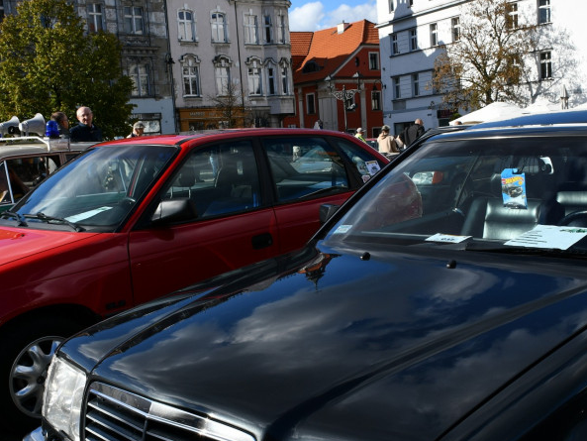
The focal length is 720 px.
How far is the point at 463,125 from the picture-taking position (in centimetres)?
375

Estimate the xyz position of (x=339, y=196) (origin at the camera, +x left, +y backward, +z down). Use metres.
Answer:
(-0.37, -5.80, -0.19)

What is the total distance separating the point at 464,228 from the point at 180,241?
7.23 ft

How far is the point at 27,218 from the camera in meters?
4.97

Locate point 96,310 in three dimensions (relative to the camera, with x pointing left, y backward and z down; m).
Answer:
(1.18, -4.31, 0.54)

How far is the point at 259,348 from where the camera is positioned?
2.15 m

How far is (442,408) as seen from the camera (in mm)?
1696

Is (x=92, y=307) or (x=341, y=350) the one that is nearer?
(x=341, y=350)

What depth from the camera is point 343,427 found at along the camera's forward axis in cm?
168

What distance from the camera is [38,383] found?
4.09 m

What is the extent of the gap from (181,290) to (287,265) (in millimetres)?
468

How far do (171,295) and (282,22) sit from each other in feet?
179

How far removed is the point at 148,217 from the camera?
15.1 ft

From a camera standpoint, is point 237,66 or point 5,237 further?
point 237,66

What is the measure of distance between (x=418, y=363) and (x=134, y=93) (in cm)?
4758

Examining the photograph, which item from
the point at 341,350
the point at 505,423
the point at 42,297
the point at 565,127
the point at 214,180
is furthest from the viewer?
the point at 214,180

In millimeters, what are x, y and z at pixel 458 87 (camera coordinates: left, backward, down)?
(-11888, -51524, -9503)

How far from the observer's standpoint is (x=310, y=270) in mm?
2941

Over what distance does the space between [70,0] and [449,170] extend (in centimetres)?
4503

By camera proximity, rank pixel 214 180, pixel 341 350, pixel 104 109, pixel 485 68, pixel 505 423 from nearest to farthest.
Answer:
1. pixel 505 423
2. pixel 341 350
3. pixel 214 180
4. pixel 104 109
5. pixel 485 68

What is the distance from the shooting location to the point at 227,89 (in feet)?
169

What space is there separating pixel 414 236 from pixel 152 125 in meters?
46.5

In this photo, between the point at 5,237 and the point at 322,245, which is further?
the point at 5,237
